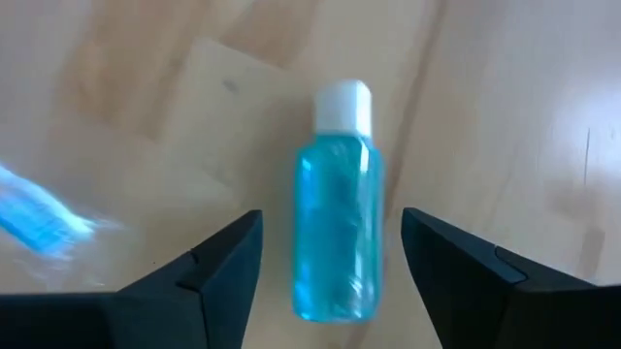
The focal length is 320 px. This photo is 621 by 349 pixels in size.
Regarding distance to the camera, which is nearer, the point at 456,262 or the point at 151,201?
the point at 456,262

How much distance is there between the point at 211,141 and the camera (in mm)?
132

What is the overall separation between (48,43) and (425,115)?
6.36 inches

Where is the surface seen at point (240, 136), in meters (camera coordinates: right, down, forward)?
(-0.029, -0.015, 0.134)

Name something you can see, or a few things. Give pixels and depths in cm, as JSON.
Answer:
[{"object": "small blue bottle", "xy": [337, 228], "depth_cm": 10.8}]

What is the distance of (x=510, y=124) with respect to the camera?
156 mm

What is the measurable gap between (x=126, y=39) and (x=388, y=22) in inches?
4.51

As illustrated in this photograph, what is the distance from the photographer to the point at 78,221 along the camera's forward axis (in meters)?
0.12

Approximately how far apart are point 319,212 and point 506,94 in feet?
0.39

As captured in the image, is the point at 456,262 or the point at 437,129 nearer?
the point at 456,262

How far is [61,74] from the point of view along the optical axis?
4.88 inches

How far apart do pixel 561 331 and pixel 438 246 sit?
35 millimetres

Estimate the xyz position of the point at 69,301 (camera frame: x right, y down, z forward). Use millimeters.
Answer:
(-26, 14, 34)

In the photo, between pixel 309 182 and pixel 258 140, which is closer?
pixel 309 182

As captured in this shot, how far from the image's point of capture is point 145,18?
0.13 m

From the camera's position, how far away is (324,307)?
106mm

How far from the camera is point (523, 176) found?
0.16 metres

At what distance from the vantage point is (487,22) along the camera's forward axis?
15.6 cm
